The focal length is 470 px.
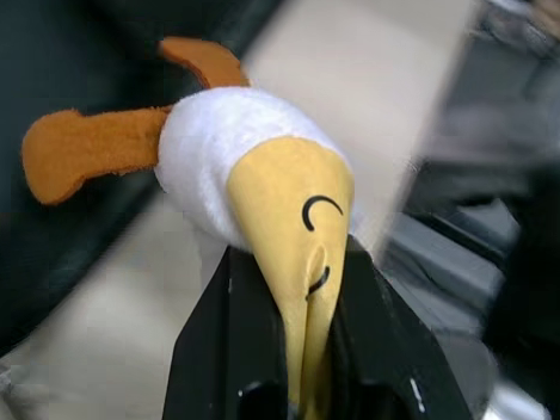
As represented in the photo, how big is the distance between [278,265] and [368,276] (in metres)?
0.015

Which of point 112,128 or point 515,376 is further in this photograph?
point 515,376

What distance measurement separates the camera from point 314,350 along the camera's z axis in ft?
0.214

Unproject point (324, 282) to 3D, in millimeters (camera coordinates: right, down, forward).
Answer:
(6, 10, 66)

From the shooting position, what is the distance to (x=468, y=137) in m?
0.446

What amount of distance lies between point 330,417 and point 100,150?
2.63 inches

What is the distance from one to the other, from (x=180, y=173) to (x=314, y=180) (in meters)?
0.025

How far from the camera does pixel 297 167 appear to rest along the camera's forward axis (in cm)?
7.1

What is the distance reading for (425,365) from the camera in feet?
0.206

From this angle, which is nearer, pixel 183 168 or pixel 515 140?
pixel 183 168

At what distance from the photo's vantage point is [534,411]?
0.978 ft

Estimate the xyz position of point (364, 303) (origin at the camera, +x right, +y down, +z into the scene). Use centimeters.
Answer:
(1.2, 1.3, 6.7)

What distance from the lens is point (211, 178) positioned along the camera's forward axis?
76 mm

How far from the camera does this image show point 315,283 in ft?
0.213

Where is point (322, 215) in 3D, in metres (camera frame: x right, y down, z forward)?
(0.006, 0.001, 0.069)

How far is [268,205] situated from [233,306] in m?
0.015

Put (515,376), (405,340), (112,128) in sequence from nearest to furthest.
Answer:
(405,340) < (112,128) < (515,376)

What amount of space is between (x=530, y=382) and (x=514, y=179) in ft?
0.574

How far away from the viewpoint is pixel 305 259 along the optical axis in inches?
2.56

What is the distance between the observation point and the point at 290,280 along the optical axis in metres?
0.065

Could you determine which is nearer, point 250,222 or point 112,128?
point 250,222

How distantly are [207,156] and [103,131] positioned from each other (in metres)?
0.032

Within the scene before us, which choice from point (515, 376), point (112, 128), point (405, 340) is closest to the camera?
point (405, 340)
